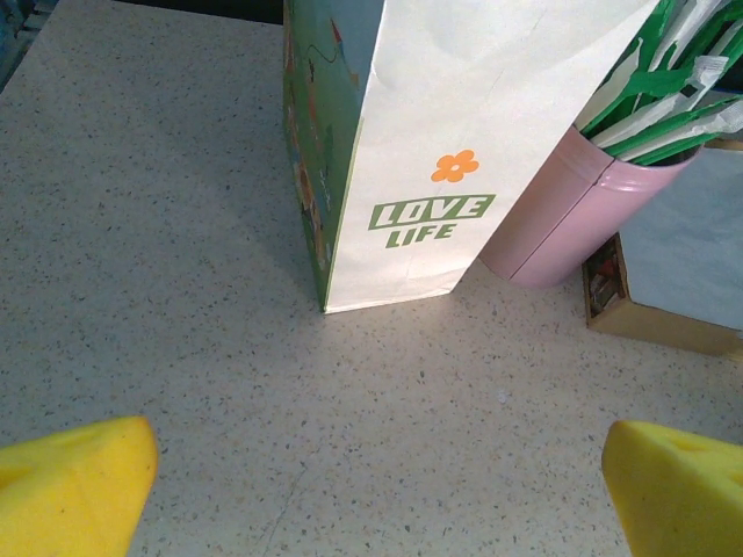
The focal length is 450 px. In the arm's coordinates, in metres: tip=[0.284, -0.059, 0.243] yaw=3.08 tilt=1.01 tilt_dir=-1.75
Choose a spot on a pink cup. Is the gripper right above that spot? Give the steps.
Pink cup: at (558, 221)
Spot straight below the gripper: (316, 507)
Gap right in the image ~ 0.152 m
Gap up in the image ~ 0.178 m
Image right, in the arm's axes = (cos(yaw), sin(yaw)) = (cos(3.08), sin(3.08)) = (-0.998, 0.062)
Image up, in the arm's axes = (-sin(yaw), cos(yaw)) = (-0.062, -0.998)
Move = gap right * image right + gap up * image up = 0.152 * (-0.998, 0.062) + 0.178 * (-0.062, -0.998) = (-0.163, -0.168) m
Target = tip + move = (0.284, -0.059) + (-0.163, -0.168) = (0.121, -0.227) m
Length of the move = sqrt((-0.163)**2 + (-0.168)**2) = 0.234 m
Lined up (within 0.02 m)? 0.234 >= 0.02, so no
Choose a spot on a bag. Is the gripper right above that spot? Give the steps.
Bag: at (464, 138)
Spot straight below the gripper: (316, 507)
Gap right in the image ~ 0.049 m
Gap up in the image ~ 0.146 m
Image right, in the arm's axes = (cos(yaw), sin(yaw)) = (cos(3.08), sin(3.08)) = (-0.998, 0.062)
Image up, in the arm's axes = (-sin(yaw), cos(yaw)) = (-0.062, -0.998)
Move = gap right * image right + gap up * image up = 0.049 * (-0.998, 0.062) + 0.146 * (-0.062, -0.998) = (-0.058, -0.143) m
Target = tip + move = (0.284, -0.059) + (-0.058, -0.143) = (0.226, -0.202) m
Length of the move = sqrt((-0.058)**2 + (-0.143)**2) = 0.154 m
Lined up (within 0.02 m)? 0.154 >= 0.02, so no
